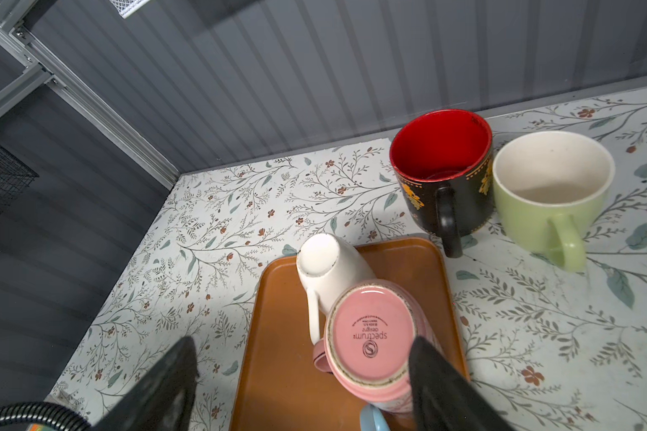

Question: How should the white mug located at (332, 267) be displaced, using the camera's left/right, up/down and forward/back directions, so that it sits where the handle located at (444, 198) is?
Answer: 4 inches to the right, 3 inches up and 0 inches back

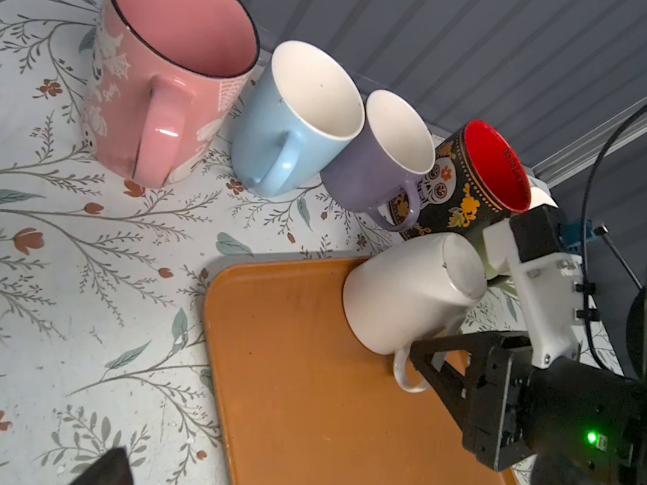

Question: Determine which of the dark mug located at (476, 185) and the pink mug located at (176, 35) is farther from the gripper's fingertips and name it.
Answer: the dark mug

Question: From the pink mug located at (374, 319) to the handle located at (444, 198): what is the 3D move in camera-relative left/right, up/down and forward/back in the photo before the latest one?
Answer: 3 inches to the right, 4 inches up and 2 inches forward

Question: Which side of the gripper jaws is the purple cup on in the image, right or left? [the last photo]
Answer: right

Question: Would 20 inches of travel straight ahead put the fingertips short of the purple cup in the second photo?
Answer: no

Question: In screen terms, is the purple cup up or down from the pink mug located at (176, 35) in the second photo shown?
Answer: down

